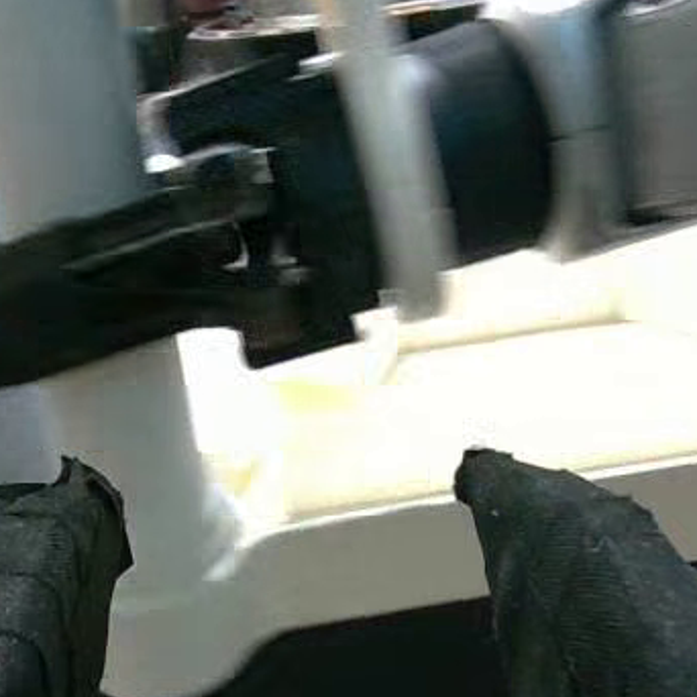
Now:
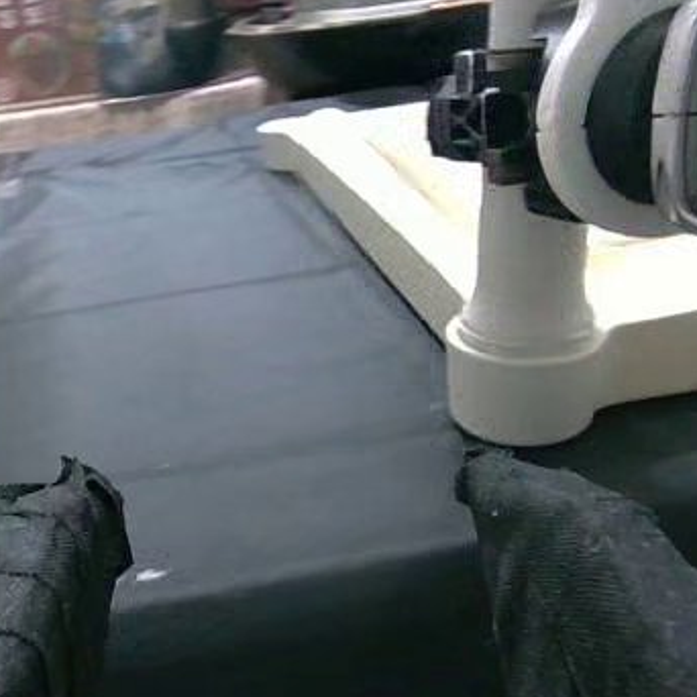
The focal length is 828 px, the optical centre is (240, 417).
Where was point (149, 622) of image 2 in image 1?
hidden
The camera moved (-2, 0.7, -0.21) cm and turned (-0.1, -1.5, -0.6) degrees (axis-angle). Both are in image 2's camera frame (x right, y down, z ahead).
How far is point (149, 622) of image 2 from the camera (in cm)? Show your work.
Same point in image 1: hidden, so can't triangulate
Depth ≈ 22.8 cm
